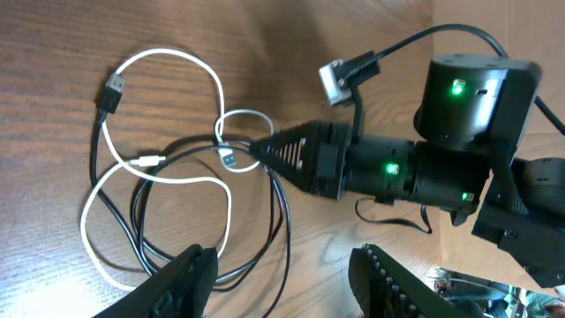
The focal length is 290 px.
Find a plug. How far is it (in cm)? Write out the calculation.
Location: (110, 92)
Opposite edges: (104, 110), (118, 74)
Span in the image = √((118 - 104)² + (110 - 74)²) = 39 px
Physical span ≈ 3.4 cm
Depth = focal length · physical span / span in the image = 290 · 3.4 / 39 = 25.3 cm
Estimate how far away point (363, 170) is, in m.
0.248
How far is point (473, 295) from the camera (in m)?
3.158
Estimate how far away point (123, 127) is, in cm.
26.2
